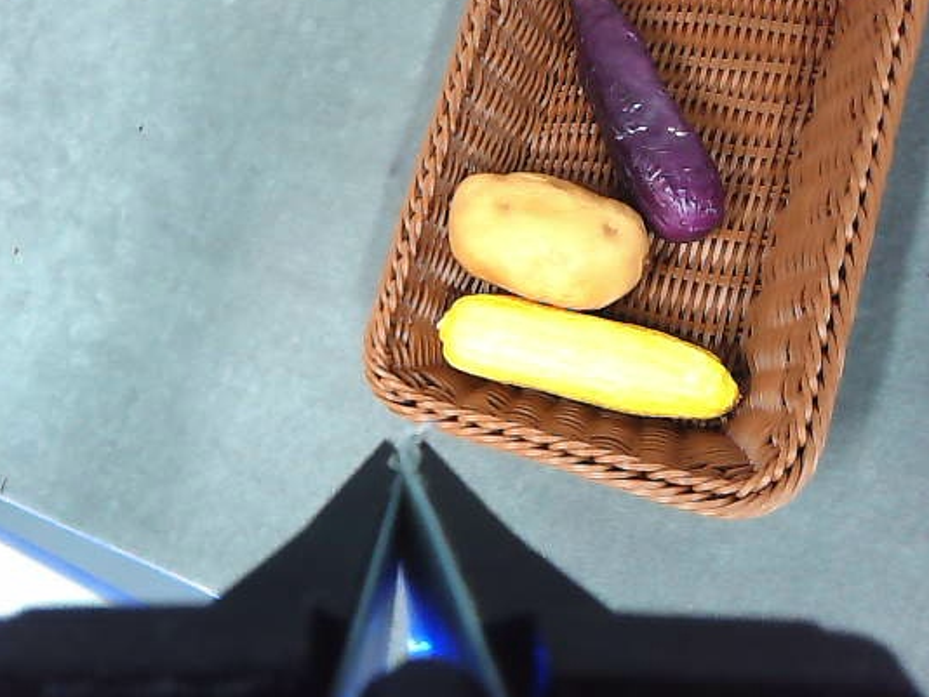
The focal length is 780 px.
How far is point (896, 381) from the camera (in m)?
0.344
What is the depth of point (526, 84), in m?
0.406
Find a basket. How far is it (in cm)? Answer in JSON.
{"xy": [818, 221], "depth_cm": 32.4}
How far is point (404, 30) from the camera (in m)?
0.470
